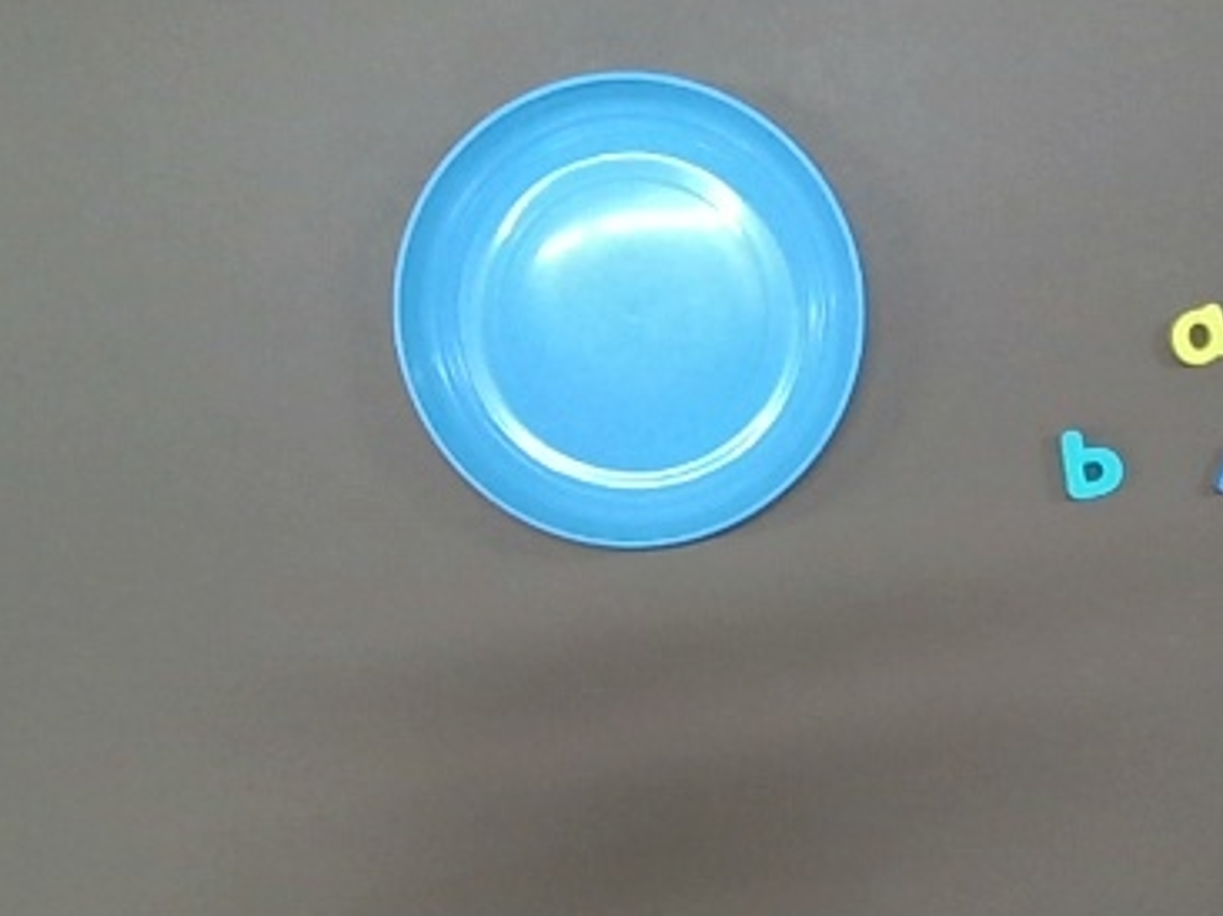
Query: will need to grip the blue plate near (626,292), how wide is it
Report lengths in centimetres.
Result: It's about 19.7 centimetres across.
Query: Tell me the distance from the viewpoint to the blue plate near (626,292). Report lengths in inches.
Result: Approximately 22.1 inches.
